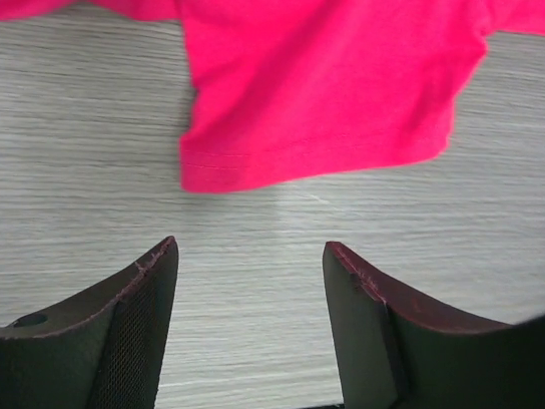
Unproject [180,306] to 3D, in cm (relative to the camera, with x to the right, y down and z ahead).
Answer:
(-5.1, 5.6, 21.7)

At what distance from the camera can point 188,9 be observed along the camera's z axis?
0.170 m

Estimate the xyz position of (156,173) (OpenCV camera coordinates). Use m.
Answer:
(-0.057, -0.015, 0.193)

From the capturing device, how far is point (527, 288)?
29.0 centimetres

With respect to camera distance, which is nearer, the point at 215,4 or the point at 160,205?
the point at 215,4

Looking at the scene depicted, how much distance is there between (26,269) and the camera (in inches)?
7.40

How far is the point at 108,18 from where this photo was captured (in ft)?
0.551

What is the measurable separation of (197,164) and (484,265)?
0.207m

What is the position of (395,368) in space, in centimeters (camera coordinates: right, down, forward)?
(2.4, 3.3, 7.9)

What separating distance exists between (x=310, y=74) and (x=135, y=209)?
0.354 feet

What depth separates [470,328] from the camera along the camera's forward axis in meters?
0.069

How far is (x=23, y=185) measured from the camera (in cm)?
17.7

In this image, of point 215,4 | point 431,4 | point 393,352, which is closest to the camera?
point 393,352

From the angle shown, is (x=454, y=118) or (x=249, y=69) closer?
(x=249, y=69)

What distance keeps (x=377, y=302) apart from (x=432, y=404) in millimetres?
27

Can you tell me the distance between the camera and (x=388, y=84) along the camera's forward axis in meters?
0.207

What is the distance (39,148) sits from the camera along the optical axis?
6.88 inches

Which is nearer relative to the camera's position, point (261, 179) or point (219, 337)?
point (261, 179)

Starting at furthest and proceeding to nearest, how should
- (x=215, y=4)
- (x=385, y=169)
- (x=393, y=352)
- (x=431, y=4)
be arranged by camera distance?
(x=385, y=169) → (x=431, y=4) → (x=215, y=4) → (x=393, y=352)

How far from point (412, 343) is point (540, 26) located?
0.231 m

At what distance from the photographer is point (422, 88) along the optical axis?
0.212 metres
